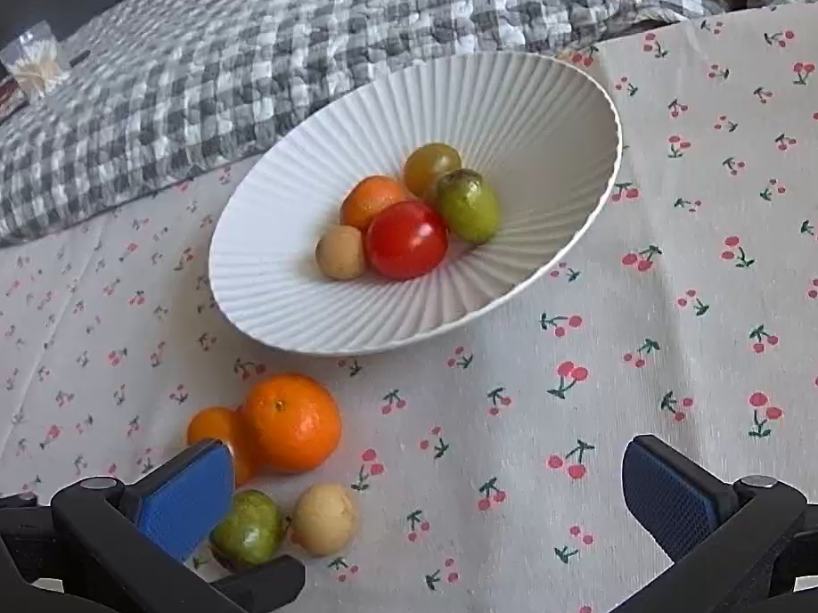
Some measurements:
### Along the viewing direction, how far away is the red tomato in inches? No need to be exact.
~12 inches

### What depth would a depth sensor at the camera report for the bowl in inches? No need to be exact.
~13 inches

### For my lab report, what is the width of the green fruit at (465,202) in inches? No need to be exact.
~1 inch

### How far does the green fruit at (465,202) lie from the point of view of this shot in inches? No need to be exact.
~12 inches

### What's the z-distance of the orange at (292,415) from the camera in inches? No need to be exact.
~10 inches

